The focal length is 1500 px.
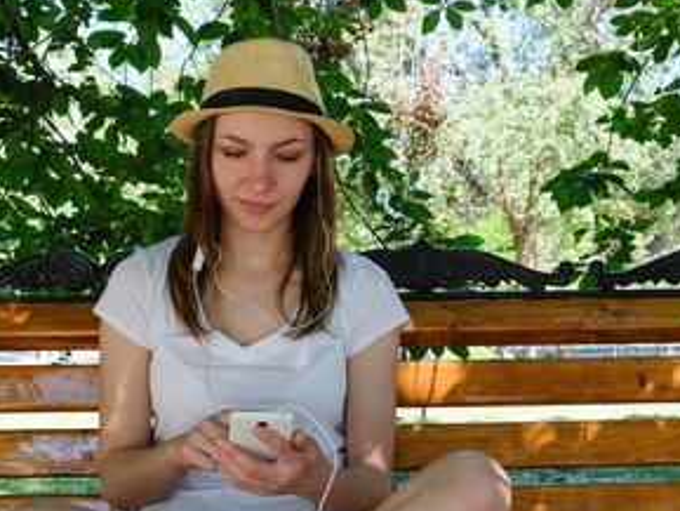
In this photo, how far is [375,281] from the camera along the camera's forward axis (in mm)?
3058

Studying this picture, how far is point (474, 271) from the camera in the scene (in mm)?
3354

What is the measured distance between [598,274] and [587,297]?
60 millimetres

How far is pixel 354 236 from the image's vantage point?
59.6ft

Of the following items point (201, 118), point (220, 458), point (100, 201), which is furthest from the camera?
point (100, 201)

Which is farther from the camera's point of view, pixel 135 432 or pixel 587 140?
pixel 587 140

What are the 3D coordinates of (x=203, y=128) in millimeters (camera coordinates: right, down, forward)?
(-270, -253, 3016)

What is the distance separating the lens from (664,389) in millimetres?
3323

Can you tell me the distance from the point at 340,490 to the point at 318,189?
0.63m

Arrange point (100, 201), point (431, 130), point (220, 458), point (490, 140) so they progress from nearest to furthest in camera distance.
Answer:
point (220, 458), point (100, 201), point (431, 130), point (490, 140)

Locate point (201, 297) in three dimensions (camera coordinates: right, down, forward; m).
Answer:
(-0.27, 0.08, 3.01)

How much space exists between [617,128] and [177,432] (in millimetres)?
2388

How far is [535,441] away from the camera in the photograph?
327cm

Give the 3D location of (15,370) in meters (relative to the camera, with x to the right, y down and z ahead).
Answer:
(-0.70, 0.25, 3.32)

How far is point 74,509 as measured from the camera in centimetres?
261

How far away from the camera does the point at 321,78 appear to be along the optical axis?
4650mm

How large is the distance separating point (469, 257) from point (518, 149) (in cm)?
2007

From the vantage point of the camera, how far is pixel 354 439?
9.84 feet

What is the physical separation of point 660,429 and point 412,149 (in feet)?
51.2

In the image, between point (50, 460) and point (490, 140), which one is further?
point (490, 140)

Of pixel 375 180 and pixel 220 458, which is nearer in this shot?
pixel 220 458

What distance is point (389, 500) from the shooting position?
2619mm

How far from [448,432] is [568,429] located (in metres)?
0.27
